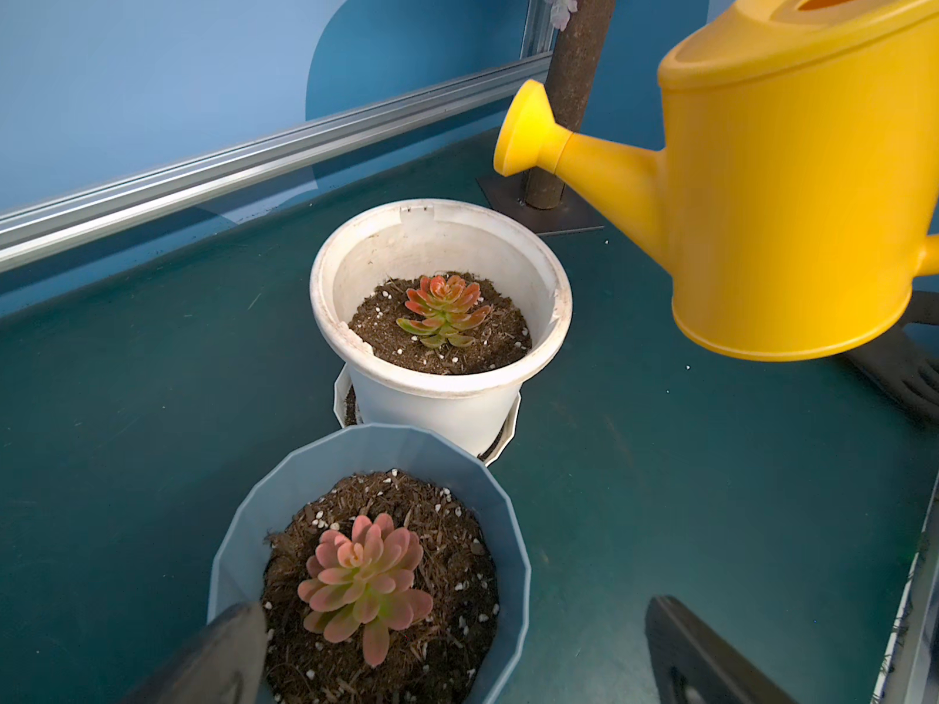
Looking at this photo, what's the depth of the white pot at column 436, row 403? Answer in a sentence.
The estimated depth of the white pot at column 436, row 403 from the camera is 22.0 centimeters.
where's the red-green succulent at column 443, row 311 from the tool tip, lateral vertical and depth
Answer in a sentence.
The hand-frame displacement from the fingertips to the red-green succulent at column 443, row 311 is 0.9 centimeters left, 0.2 centimeters up and 20.1 centimeters forward.
For alignment with the pink succulent at column 364, row 579, would you move the gripper left or right? Answer in a sentence.
With the gripper as reference, the pink succulent at column 364, row 579 sits to the left.
Quick one: fingertip distance to the blue-grey pot at column 290, row 481? Reply in plain English.
Straight-line range from the fingertips to the blue-grey pot at column 290, row 481: 13.5 centimeters.
